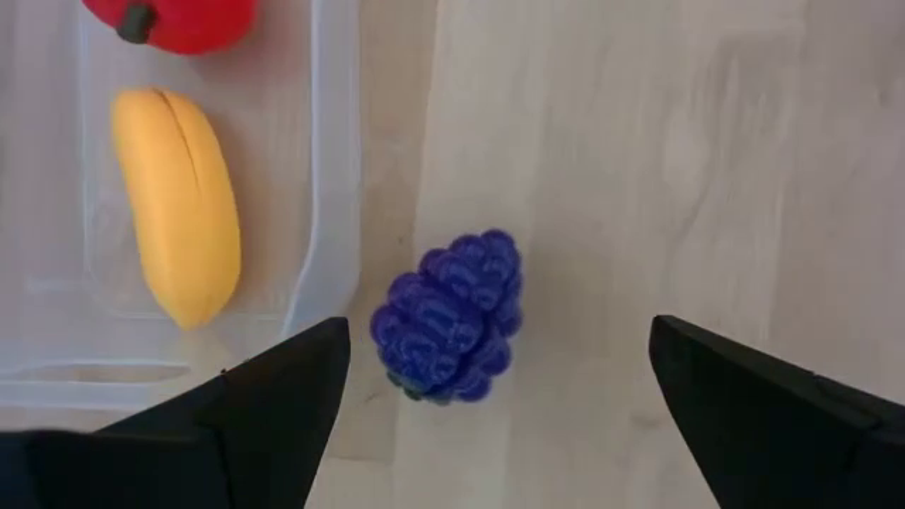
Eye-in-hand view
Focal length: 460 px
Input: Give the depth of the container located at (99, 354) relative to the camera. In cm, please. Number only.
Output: 20.1
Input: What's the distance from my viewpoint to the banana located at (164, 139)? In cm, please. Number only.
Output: 16.4
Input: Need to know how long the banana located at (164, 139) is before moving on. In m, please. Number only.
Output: 0.089
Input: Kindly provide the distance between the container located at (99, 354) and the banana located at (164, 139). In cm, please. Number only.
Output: 10.7
